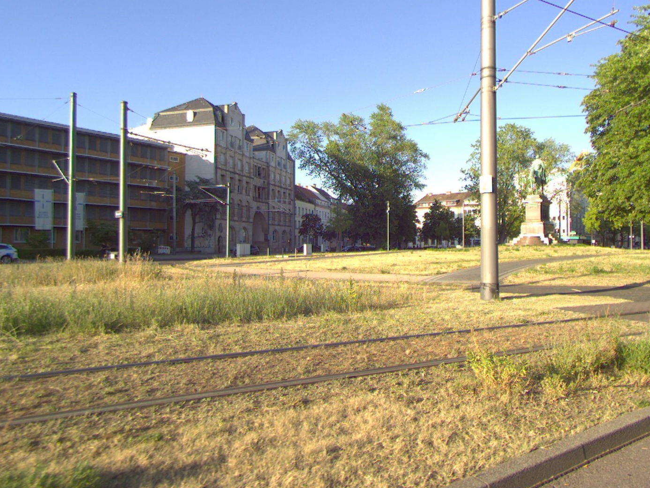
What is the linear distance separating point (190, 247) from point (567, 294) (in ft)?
217

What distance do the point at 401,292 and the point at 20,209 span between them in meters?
60.7

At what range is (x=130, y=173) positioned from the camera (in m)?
68.5

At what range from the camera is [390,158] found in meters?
71.2

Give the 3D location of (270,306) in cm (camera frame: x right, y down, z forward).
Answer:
(-106, 118, 904)

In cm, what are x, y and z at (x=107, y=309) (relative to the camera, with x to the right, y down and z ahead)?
(-384, 111, 826)

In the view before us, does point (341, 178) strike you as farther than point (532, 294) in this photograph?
Yes

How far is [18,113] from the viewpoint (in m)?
57.3

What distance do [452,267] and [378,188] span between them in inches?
1727

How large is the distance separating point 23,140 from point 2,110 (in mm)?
3853

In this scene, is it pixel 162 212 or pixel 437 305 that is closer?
pixel 437 305

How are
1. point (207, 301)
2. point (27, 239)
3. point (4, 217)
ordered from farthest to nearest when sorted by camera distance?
point (4, 217), point (27, 239), point (207, 301)

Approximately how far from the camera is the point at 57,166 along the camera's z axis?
61.0 m

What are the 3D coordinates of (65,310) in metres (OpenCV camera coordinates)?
(-4.30, 1.06, 7.76)

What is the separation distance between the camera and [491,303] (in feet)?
34.1

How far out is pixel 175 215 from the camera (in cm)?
7501

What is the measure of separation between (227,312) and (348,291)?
2.81 m

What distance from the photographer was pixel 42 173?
2346 inches

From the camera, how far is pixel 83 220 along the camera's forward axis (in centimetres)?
6350

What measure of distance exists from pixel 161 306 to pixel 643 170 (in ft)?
86.2

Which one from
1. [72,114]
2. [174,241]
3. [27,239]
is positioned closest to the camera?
[72,114]

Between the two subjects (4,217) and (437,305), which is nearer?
(437,305)

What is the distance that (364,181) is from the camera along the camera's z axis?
2561 inches
